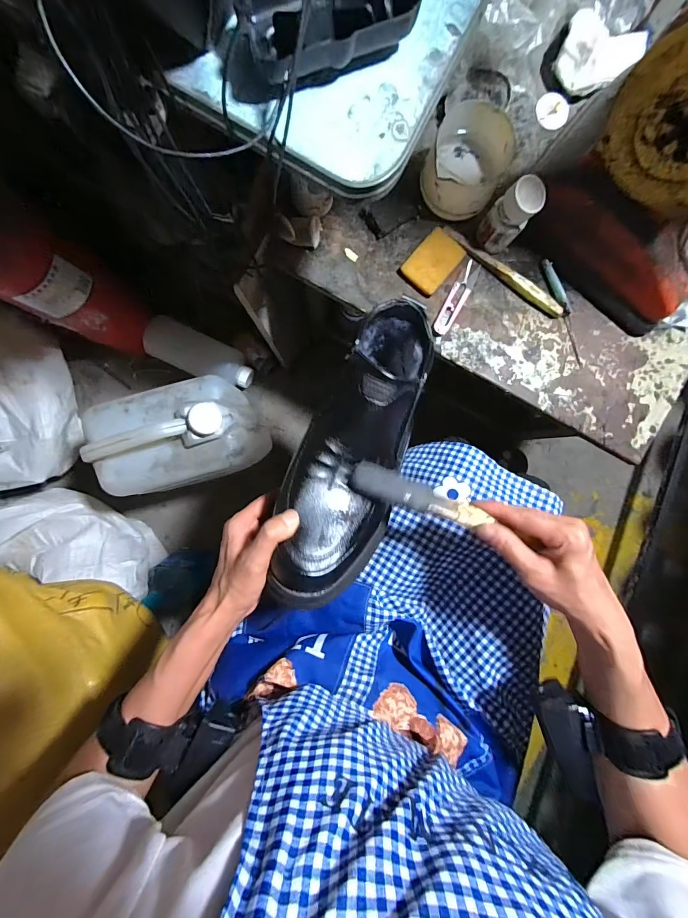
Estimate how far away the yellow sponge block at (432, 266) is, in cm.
43.3
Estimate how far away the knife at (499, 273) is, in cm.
44.0
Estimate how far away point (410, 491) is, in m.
0.300
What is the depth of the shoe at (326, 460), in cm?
33.2
